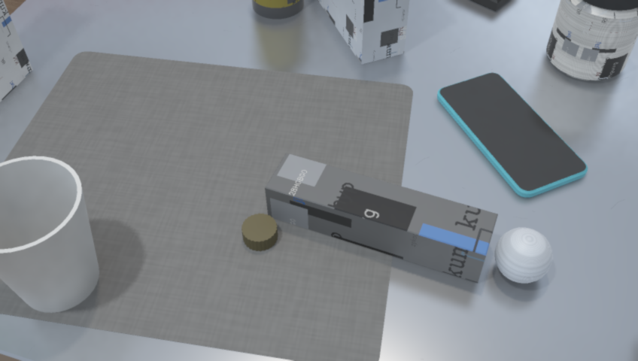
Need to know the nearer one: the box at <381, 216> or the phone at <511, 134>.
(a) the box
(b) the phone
a
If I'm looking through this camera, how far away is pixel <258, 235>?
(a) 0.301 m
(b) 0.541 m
b
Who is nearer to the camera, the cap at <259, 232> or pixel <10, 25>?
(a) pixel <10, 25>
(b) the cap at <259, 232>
b
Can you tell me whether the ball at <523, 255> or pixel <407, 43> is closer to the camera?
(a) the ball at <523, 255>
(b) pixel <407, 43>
a
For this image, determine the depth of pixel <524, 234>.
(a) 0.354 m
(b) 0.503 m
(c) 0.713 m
b
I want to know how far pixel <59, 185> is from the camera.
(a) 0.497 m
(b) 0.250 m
a
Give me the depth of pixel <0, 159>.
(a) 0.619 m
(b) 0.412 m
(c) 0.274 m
a
